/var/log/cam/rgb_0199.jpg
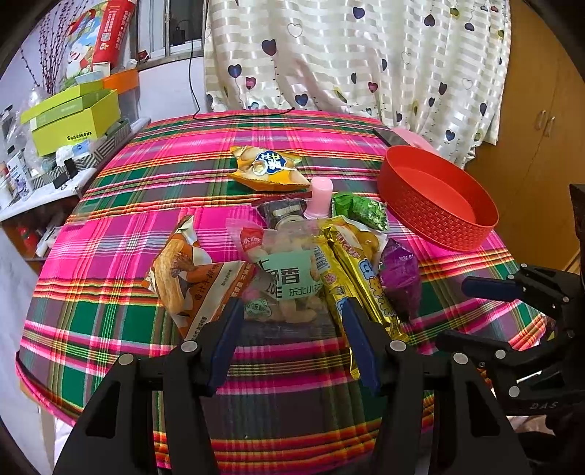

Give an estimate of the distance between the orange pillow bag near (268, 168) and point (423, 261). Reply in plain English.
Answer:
Approximately 0.218 m.
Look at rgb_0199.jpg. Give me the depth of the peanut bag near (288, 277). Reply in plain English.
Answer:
Looks like 0.152 m.
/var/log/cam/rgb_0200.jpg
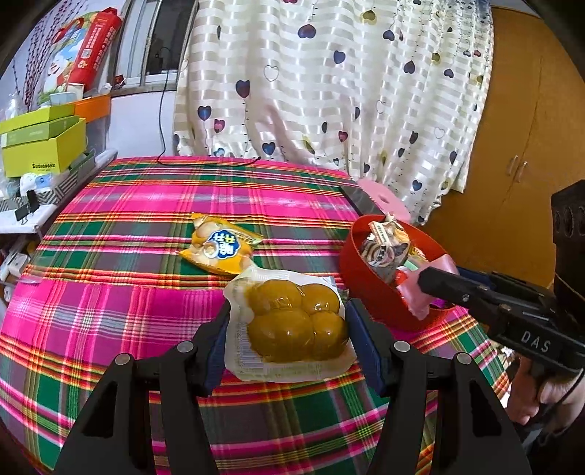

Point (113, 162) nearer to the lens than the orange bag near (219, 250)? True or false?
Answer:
False
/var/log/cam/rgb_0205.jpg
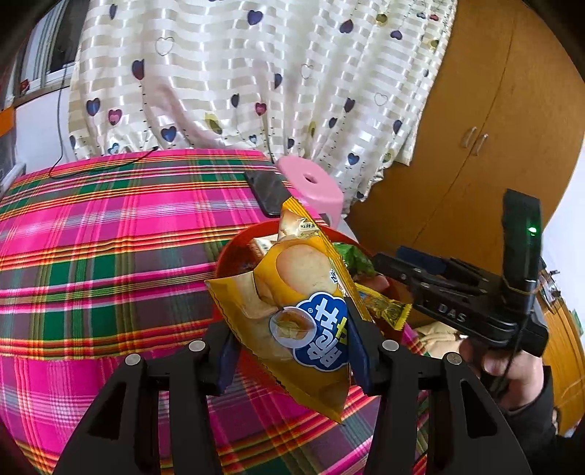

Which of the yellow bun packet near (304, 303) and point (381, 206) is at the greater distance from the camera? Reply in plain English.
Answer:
My answer is point (381, 206).
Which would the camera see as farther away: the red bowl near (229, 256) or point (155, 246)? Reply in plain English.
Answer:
Point (155, 246) is further away.
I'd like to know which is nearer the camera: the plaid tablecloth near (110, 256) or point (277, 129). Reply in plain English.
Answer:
The plaid tablecloth near (110, 256), I think.
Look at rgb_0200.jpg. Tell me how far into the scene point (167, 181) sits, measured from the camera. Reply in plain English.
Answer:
That's 0.432 m.
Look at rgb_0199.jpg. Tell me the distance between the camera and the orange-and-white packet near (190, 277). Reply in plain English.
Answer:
That's 0.137 m.
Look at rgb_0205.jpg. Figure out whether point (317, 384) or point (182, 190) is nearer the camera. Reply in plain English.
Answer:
It's point (317, 384).
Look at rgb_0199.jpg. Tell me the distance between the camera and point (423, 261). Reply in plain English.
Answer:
That's 0.236 m.
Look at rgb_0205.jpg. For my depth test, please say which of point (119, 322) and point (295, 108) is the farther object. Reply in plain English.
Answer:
Point (295, 108), by depth.
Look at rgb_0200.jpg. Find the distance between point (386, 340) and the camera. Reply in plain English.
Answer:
I'd estimate 0.079 m.
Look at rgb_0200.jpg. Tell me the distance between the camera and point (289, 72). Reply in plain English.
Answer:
It's about 0.544 m away.
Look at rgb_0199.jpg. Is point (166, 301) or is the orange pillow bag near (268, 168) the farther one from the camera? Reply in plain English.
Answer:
The orange pillow bag near (268, 168) is farther.
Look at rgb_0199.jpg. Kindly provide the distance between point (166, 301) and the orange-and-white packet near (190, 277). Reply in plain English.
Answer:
They're about 0.031 m apart.
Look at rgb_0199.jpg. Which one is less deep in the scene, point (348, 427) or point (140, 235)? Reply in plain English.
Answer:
That's point (348, 427).
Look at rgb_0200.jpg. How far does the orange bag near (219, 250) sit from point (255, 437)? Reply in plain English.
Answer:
Around 0.196 m.
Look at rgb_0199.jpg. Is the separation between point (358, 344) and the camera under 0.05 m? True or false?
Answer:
False
